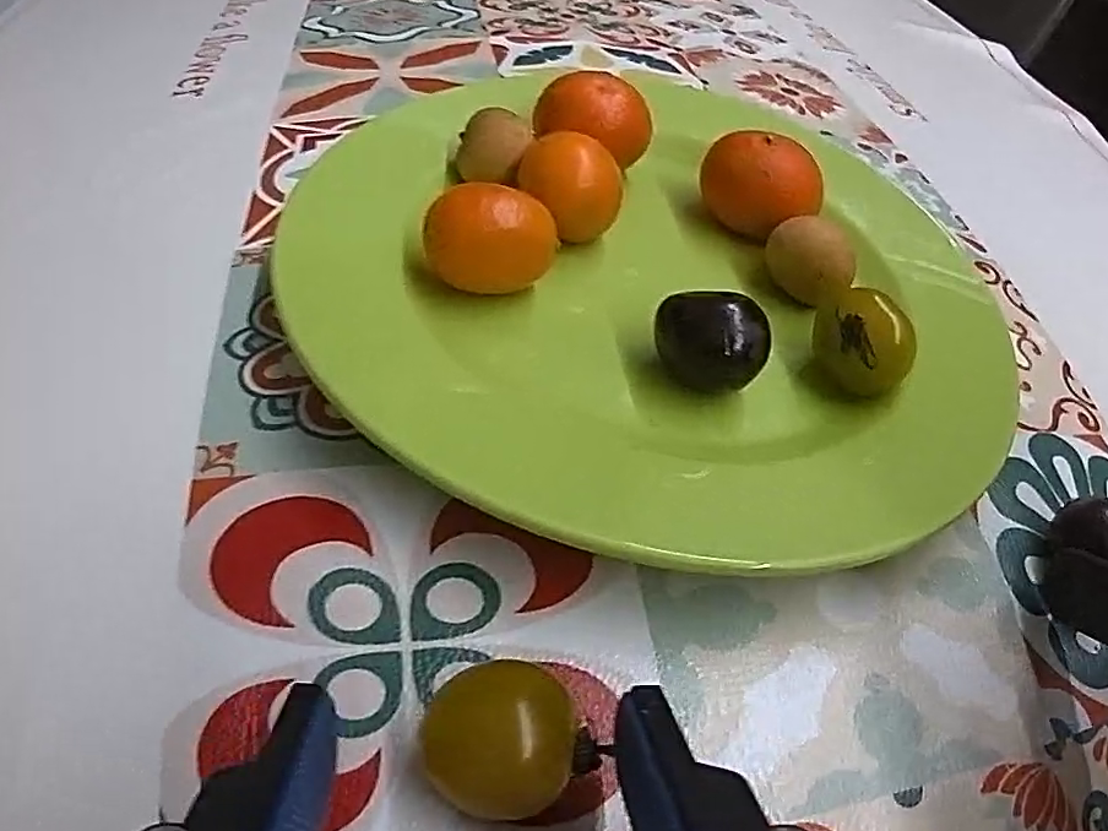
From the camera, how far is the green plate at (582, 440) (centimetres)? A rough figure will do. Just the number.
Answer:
17
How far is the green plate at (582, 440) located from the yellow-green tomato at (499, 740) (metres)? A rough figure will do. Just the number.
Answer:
0.07
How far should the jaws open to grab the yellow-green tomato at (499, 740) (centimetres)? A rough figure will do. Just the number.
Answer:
3
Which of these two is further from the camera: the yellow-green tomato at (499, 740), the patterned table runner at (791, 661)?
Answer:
patterned table runner
